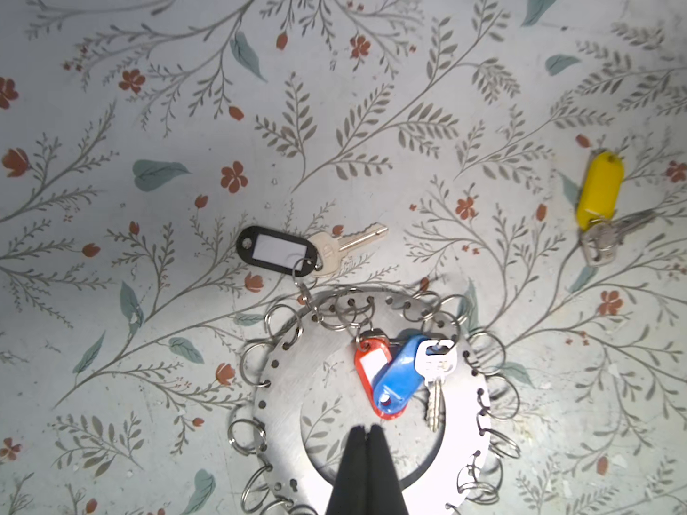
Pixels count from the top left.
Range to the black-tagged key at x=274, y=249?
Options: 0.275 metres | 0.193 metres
0.193 metres
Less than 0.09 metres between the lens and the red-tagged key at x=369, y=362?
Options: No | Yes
No
